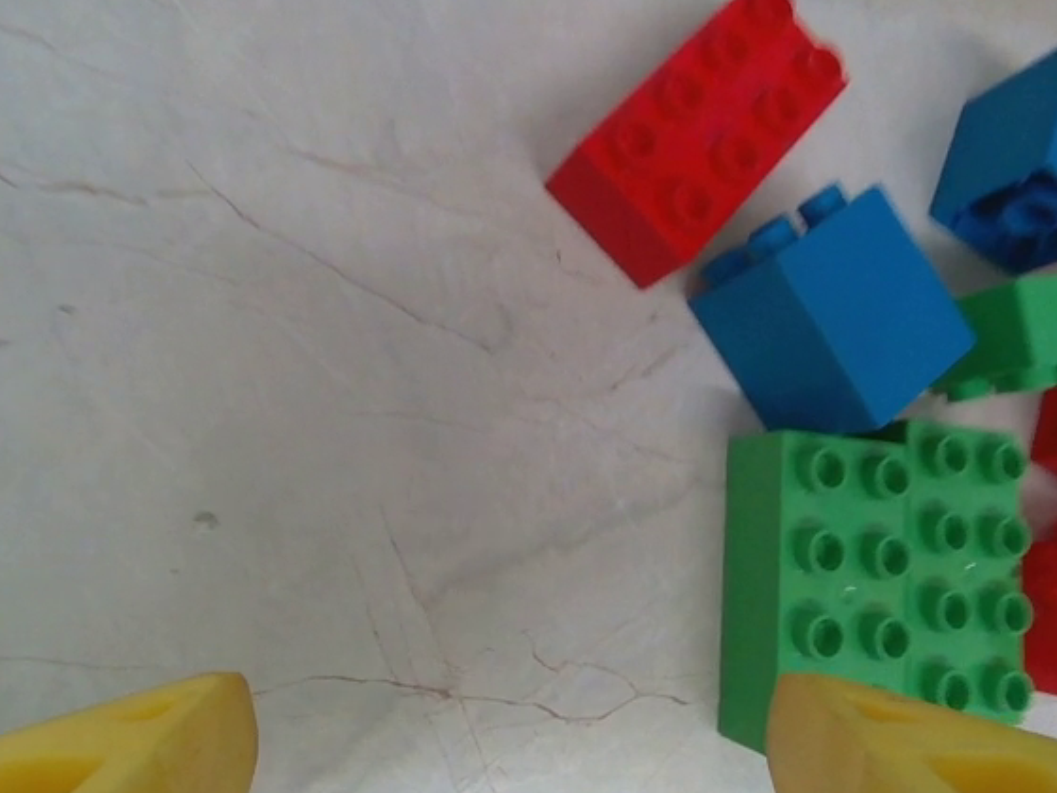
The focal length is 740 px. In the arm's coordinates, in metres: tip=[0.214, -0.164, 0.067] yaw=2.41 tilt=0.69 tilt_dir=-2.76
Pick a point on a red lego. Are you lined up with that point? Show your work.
Red lego: at (654, 182)
Going straight down, the gripper lands at: (419, 661)
Gap right in the picture ≈ 0.040 m
Gap up in the picture ≈ 0.091 m
Picture right, in the arm's axes = (cos(yaw), sin(yaw)) = (cos(2.41), sin(2.41)) = (-0.744, 0.668)
Picture up, in the arm's axes = (-sin(yaw), cos(yaw)) = (-0.668, -0.744)
Move = gap right × picture right + gap up × picture up = 0.040 × (-0.744, 0.668) + 0.091 × (-0.668, -0.744) = (-0.091, -0.041) m
New position = tip + move = (0.214, -0.164) + (-0.091, -0.041) = (0.123, -0.205) m
Distance to move = √((-0.091)² + (-0.041)²) = 0.100 m
Lined up (within 0.02 m)? 0.100 ≥ 0.02, so no
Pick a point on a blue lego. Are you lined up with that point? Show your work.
Blue lego: at (833, 323)
Going straight down, the gripper lands at: (419, 661)
Gap right in the picture ≈ 0.069 m
Gap up in the picture ≈ 0.062 m
Picture right, in the arm's axes = (cos(yaw), sin(yaw)) = (cos(2.41), sin(2.41)) = (-0.744, 0.668)
Picture up, in the arm's axes = (-sin(yaw), cos(yaw)) = (-0.668, -0.744)
Move = gap right × picture right + gap up × picture up = 0.069 × (-0.744, 0.668) + 0.062 × (-0.668, -0.744) = (-0.093, 0.000) m
New position = tip + move = (0.214, -0.164) + (-0.093, 0.000) = (0.121, -0.164) m
Distance to move = √((-0.093)² + 0.000²) = 0.093 m
Lined up (within 0.02 m)? 0.093 ≥ 0.02, so no
